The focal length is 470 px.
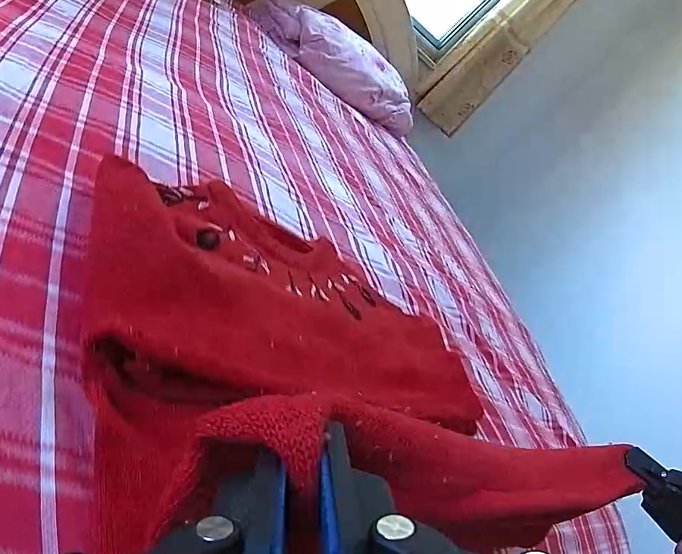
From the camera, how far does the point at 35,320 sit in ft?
0.714

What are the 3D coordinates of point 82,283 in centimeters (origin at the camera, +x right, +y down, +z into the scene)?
(-16.1, 0.2, 26.1)

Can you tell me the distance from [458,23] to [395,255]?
170.6 cm

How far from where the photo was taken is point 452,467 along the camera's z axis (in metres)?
0.170

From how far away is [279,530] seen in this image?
0.073m

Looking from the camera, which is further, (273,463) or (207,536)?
(273,463)

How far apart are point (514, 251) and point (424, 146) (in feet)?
2.203

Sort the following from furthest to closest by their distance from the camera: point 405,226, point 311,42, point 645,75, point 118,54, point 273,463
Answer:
point 645,75
point 311,42
point 405,226
point 118,54
point 273,463

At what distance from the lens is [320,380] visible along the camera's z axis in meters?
0.338

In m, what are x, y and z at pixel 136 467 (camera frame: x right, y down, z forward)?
(-0.098, 0.091, 0.196)

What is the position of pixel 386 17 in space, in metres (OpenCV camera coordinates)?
(0.204, -1.042, 1.660)

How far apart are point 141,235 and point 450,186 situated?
2358 mm

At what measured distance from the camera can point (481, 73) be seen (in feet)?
6.182

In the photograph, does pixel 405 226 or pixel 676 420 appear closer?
pixel 405 226

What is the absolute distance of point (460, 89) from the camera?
192.1cm

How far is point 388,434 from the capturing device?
148mm

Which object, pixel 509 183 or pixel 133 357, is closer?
pixel 133 357

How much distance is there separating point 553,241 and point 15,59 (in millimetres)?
2155

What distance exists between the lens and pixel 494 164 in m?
2.408

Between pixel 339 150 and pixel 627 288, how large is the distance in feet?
4.784

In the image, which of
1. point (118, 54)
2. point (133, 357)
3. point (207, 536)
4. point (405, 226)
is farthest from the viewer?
point (405, 226)

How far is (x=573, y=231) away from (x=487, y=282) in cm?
116.7

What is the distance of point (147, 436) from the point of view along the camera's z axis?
0.211 m
